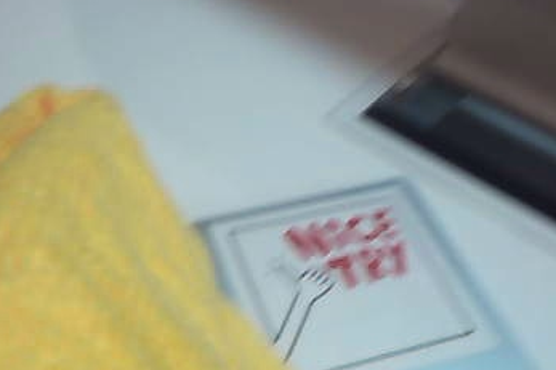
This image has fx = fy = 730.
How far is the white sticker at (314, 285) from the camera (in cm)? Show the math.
True span ≈ 8.8 cm
Edge pixels: (242, 305), (441, 251)
Apparent span = sqrt((441 - 242)^2 + (305 - 251)^2) = 206 px
Distance = focal length * true span / apparent span = 730 * 8.8 / 206 = 31.2 cm
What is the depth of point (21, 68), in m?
0.391
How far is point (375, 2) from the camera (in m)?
0.450
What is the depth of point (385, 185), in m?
0.328
